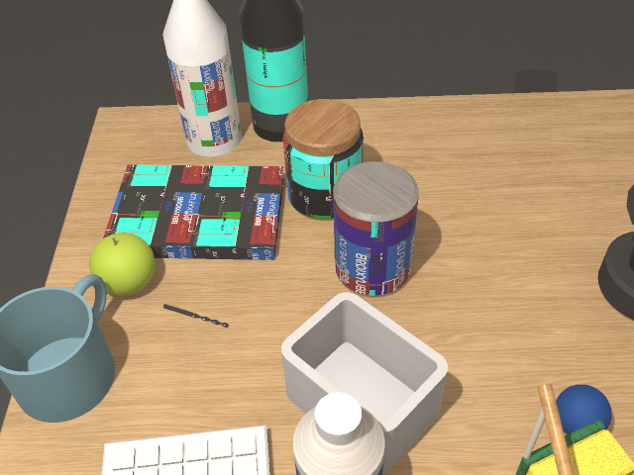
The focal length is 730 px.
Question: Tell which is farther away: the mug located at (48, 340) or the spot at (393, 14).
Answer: The spot at (393, 14)

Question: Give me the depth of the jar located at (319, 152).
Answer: 68.6 cm

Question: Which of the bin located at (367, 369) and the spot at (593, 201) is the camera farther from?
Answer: The spot at (593, 201)

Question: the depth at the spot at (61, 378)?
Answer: 56.8 cm

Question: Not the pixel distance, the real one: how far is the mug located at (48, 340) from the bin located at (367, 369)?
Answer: 28.7 cm

